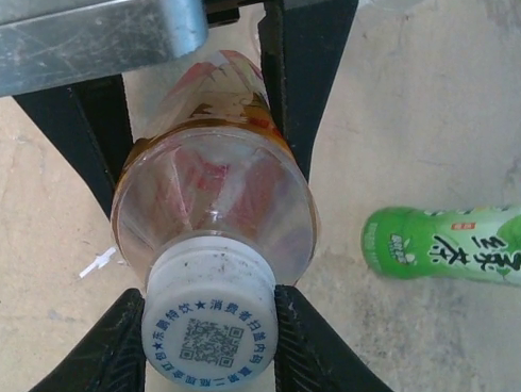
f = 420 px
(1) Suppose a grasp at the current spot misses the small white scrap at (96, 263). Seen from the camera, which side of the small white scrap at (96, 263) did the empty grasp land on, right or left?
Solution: Right
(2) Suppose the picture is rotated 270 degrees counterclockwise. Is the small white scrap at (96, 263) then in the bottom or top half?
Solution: Top
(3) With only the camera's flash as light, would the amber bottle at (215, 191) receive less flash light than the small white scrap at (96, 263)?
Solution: No
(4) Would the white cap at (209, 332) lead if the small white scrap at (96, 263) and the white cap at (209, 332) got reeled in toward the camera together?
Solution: Yes
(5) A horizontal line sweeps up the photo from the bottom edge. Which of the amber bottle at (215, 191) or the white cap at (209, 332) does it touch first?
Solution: The white cap
